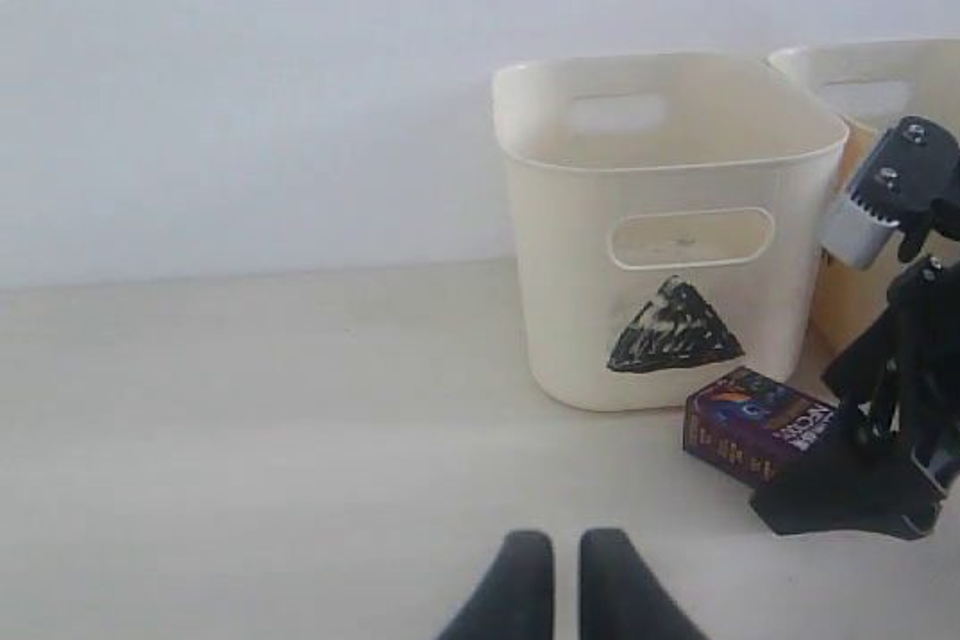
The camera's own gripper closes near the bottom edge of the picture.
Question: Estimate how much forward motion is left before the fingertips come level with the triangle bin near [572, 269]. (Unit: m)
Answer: about 0.323 m

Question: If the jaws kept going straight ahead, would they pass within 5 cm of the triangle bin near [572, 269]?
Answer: yes

